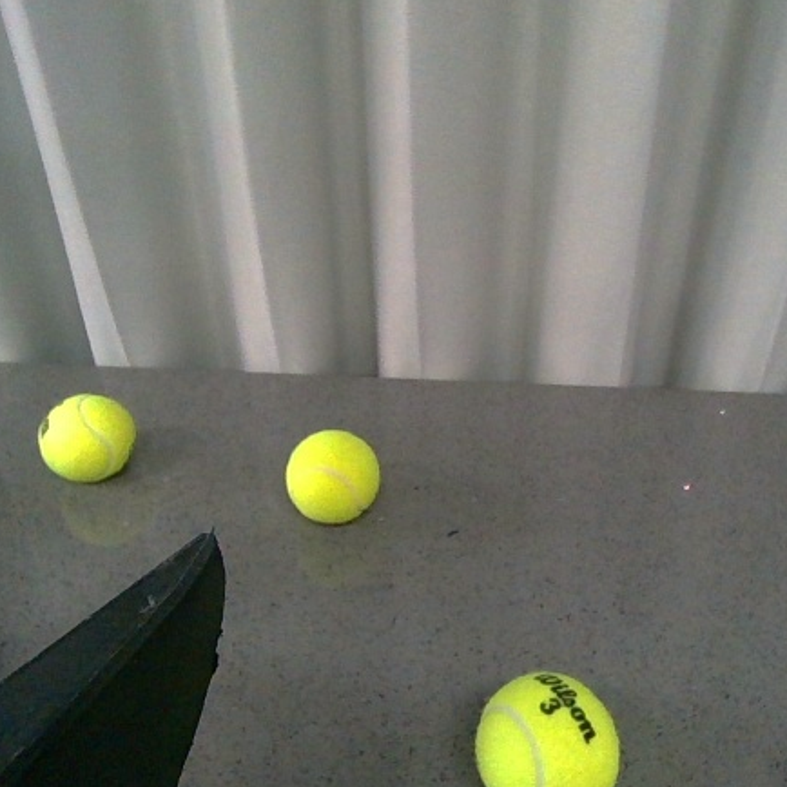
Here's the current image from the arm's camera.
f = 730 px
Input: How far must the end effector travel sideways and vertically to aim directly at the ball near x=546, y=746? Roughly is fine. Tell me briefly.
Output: It needs 3 cm to the right and 22 cm down.
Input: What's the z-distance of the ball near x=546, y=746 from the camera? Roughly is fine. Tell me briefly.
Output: I'd say 31 cm.
